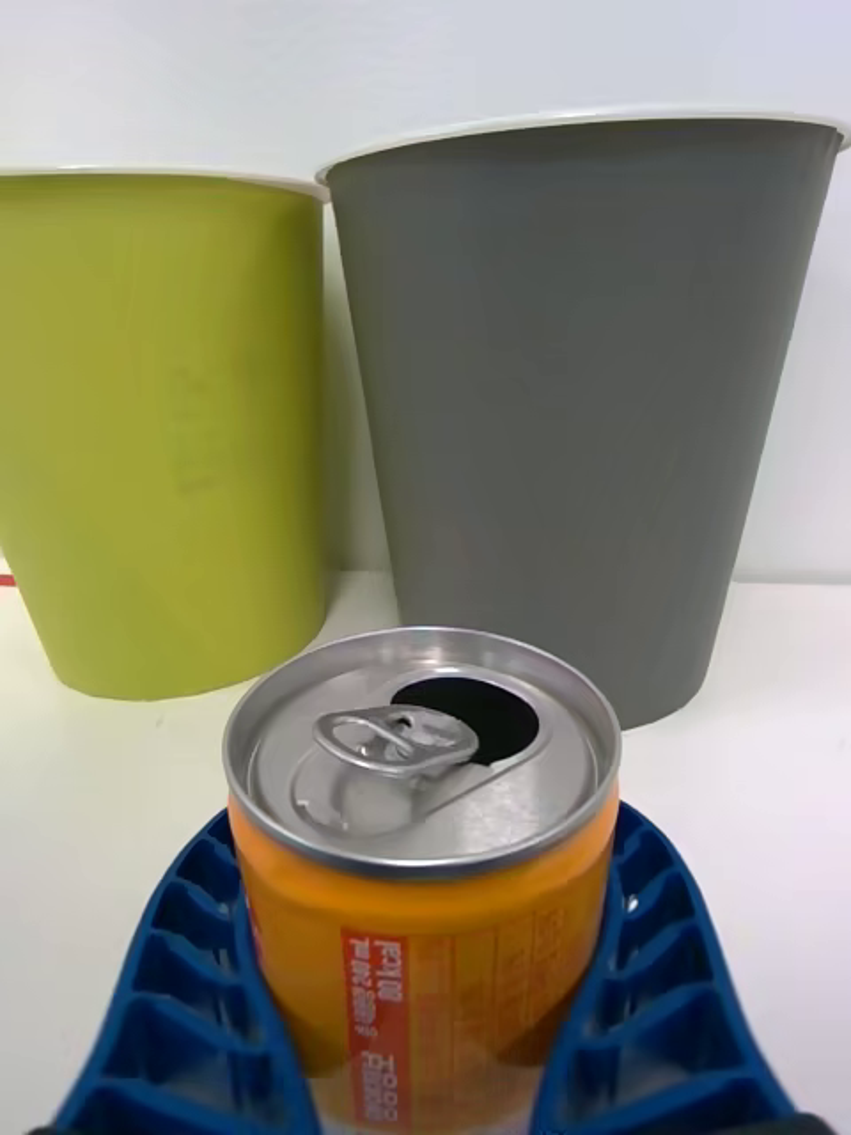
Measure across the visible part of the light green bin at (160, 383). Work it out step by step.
Physical size ≈ 23.0 cm
Opposite edges: (162, 174), (162, 696)
Apparent size = 696 - 174 = 522 px
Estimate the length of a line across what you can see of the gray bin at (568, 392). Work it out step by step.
Physical size ≈ 17.0 cm
Opposite edges: (354, 331), (765, 435)
Apparent size = √((765 - 354)² + (435 - 331)²) = 424 px
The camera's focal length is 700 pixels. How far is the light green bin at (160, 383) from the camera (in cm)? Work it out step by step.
Distance = focal length · physical size / apparent size = 700 · 23.0 / 522 = 30.8 cm
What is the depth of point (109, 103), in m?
0.397
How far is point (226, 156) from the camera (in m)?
0.398
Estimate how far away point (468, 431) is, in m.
0.253
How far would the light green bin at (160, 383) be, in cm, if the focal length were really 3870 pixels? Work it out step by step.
Distance = focal length · physical size / apparent size = 3870 · 23.0 / 522 = 170.5 cm
